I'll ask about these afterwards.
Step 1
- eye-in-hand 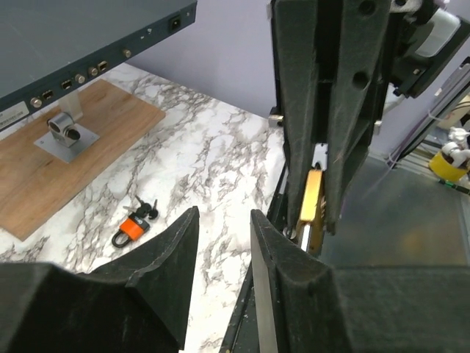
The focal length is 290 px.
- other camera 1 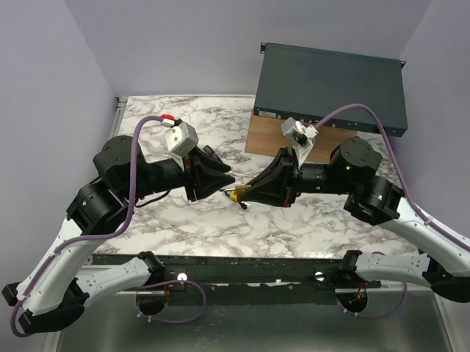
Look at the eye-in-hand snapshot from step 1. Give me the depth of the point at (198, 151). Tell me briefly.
About 29.0 inches.
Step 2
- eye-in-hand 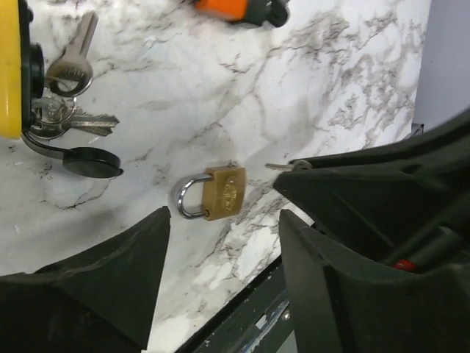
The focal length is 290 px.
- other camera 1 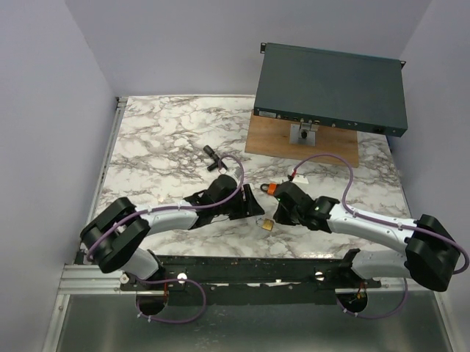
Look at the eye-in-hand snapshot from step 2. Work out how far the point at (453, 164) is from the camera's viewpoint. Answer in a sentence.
The point at (453, 164) sits about 4.9 inches away.
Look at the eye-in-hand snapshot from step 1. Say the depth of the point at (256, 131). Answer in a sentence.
The depth is 32.4 inches.
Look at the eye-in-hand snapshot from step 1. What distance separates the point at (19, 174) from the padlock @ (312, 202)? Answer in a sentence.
I get 26.1 inches.
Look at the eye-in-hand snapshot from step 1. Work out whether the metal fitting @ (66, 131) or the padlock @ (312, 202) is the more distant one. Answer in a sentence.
The metal fitting is more distant.
